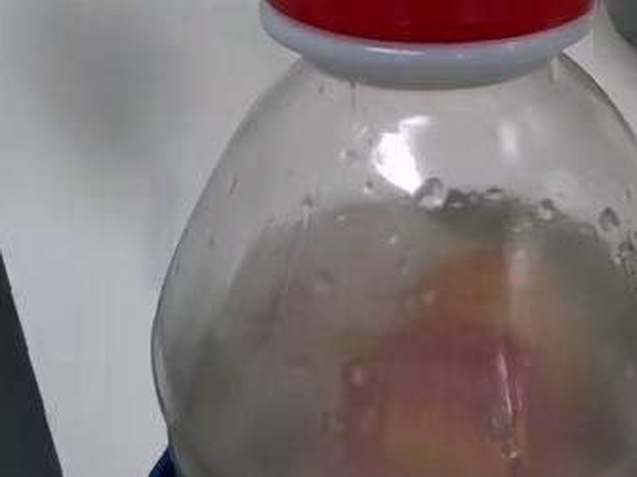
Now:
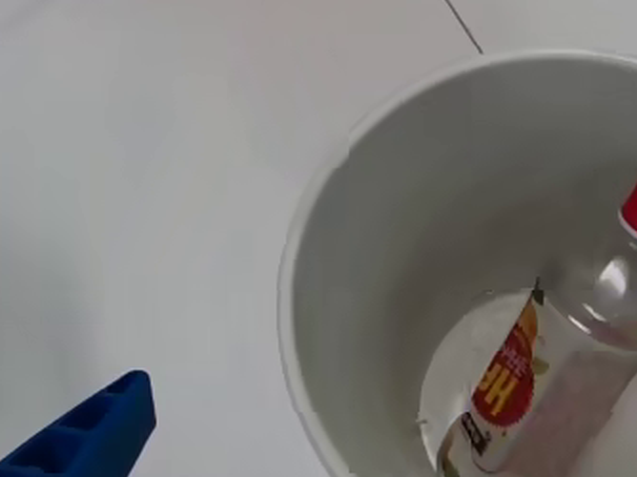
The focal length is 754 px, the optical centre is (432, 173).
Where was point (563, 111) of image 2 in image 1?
out of view
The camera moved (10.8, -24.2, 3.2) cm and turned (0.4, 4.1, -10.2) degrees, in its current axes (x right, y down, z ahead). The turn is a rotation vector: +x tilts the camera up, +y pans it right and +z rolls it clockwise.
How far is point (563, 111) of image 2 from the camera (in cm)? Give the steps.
In image 1: out of view, so can't triangulate
Depth by eye ≈ 34.2 cm
